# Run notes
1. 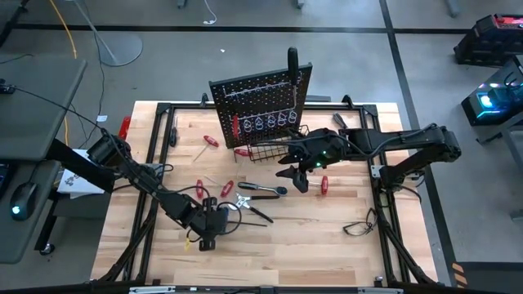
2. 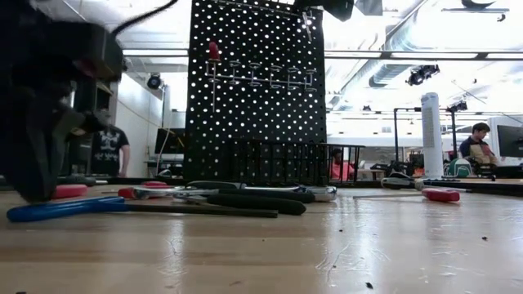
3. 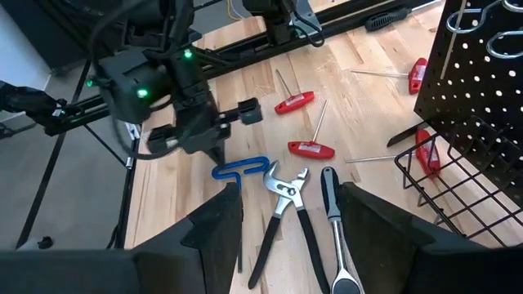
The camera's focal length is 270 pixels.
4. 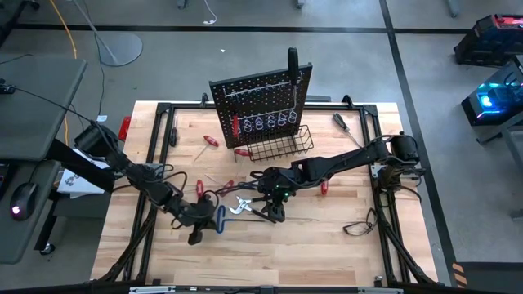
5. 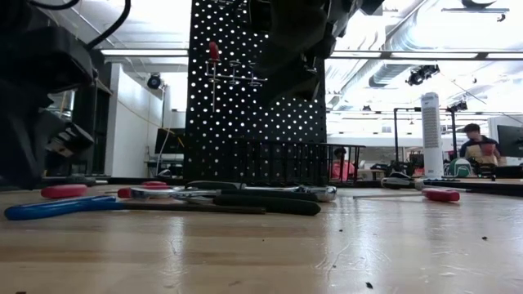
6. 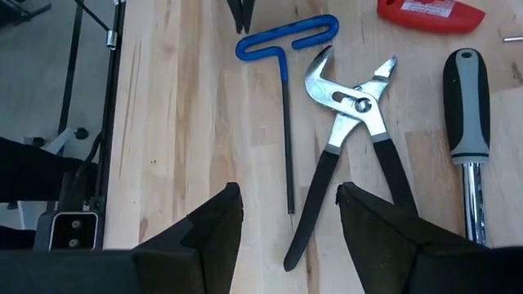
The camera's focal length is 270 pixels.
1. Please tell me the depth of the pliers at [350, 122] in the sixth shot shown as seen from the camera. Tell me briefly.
Depth: 0.22m.
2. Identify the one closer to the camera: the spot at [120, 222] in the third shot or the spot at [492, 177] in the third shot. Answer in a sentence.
That's the spot at [492, 177] in the third shot.
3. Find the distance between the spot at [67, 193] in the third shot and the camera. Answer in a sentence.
That's 1.69m.
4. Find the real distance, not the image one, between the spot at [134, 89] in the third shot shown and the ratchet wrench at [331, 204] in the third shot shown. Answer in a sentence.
That's roughly 0.29m.
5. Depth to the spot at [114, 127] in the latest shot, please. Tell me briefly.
0.33m from the camera.
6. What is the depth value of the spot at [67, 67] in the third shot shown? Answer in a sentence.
It's roughly 2.56m from the lens.
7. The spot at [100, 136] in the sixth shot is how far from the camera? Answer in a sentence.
The spot at [100, 136] in the sixth shot sits about 0.33m away.
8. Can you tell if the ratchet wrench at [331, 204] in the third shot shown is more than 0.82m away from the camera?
Nope
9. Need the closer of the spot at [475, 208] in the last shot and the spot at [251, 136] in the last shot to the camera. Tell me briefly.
Going with the spot at [475, 208] in the last shot.
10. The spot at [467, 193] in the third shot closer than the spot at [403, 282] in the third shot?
Nope
